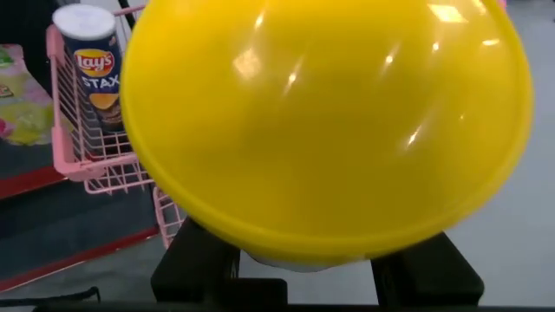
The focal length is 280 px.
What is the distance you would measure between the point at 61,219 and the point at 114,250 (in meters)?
0.195

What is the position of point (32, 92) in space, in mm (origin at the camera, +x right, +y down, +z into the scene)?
(-450, -121, 526)

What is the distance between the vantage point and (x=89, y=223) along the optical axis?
36.68 inches

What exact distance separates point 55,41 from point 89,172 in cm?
26.7

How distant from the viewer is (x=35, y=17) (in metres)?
0.504

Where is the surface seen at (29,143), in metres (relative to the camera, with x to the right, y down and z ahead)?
(-0.519, -0.030, 0.598)

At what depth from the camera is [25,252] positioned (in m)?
0.880

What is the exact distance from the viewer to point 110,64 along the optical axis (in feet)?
1.342

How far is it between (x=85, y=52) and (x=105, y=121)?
0.479 ft

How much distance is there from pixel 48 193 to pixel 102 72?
2.579ft

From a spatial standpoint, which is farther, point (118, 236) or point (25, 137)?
point (118, 236)

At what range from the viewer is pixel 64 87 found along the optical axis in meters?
0.466

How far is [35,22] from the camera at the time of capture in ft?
1.667

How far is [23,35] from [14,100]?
0.393 ft

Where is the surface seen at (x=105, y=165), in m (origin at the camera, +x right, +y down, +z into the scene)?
(-0.221, 0.010, 0.368)

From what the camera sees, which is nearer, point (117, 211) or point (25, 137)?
point (25, 137)

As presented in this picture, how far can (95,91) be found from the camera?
43.7 centimetres

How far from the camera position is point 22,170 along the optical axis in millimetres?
584

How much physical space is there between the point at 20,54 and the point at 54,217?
0.642 meters

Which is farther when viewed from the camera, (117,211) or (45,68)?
(117,211)

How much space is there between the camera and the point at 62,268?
2.994 ft
